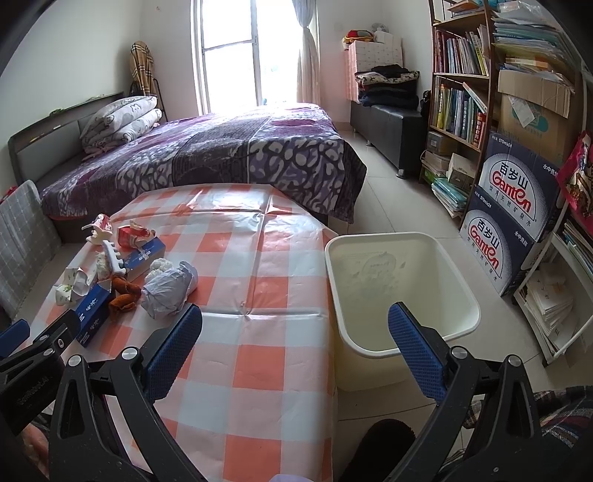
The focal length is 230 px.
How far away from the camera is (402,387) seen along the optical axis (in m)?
0.397

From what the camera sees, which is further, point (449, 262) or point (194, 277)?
point (449, 262)

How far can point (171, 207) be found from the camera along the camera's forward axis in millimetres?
500

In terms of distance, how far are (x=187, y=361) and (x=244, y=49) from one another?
2.940 metres

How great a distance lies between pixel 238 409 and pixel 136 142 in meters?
1.711

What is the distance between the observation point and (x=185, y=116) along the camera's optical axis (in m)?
2.294

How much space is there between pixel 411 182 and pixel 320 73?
5.661 feet

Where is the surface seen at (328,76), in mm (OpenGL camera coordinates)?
(348, 1817, -2007)

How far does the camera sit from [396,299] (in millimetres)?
491

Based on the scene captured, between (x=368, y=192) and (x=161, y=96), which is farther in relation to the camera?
(x=161, y=96)

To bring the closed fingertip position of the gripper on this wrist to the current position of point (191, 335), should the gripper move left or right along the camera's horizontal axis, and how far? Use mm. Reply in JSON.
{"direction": "left", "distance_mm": 51}

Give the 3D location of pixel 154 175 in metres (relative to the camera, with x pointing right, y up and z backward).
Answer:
(-0.480, 0.227, -0.642)

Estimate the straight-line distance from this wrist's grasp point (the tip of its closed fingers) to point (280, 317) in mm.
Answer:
162

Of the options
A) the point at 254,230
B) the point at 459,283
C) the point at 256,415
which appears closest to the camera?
the point at 256,415

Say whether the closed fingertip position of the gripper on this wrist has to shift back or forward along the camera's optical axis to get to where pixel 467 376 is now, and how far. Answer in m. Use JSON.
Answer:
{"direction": "back", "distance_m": 0.081}

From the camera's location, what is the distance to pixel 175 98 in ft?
6.969

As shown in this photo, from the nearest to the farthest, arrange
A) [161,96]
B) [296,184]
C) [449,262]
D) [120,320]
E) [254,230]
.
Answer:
[120,320] < [449,262] < [254,230] < [296,184] < [161,96]

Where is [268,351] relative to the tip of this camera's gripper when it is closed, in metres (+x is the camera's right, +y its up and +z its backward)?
(-0.034, -0.089, -0.112)

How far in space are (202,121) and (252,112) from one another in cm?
35.0

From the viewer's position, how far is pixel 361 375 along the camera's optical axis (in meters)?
0.310

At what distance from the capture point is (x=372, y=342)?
46.1 cm

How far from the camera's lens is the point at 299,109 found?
124.9cm

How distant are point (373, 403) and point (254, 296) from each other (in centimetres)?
35.8

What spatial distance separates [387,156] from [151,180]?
1339mm

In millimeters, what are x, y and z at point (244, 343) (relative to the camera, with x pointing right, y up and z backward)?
(-63, -121, -250)

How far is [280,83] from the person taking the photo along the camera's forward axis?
2.175m
